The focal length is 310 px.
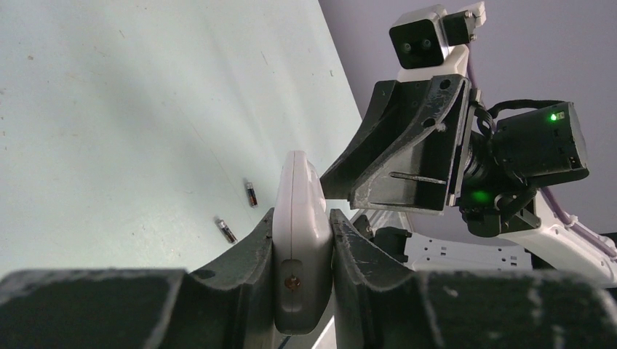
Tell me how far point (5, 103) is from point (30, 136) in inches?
1.42

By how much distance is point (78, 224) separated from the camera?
13.47 inches

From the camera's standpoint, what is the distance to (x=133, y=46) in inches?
16.02

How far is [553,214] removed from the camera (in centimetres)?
35.4

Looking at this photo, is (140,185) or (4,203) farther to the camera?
(140,185)

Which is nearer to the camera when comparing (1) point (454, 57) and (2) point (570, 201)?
(1) point (454, 57)

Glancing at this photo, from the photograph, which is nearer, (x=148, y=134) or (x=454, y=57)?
(x=454, y=57)

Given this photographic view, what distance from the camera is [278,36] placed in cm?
61.2

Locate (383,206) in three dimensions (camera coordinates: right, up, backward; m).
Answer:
(0.047, -0.021, -0.204)

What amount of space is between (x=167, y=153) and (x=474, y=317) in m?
0.45

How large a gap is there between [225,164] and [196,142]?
5.6cm

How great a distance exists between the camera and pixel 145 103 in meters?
0.41

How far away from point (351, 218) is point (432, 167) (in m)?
0.51

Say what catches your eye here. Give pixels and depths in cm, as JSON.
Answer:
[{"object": "remote", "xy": [300, 233], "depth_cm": 10.3}]

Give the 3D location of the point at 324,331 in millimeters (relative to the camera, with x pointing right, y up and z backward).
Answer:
(26, -302, -602)

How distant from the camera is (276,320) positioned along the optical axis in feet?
0.34

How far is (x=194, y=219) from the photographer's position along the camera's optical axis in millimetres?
443

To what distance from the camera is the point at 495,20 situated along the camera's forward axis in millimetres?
607
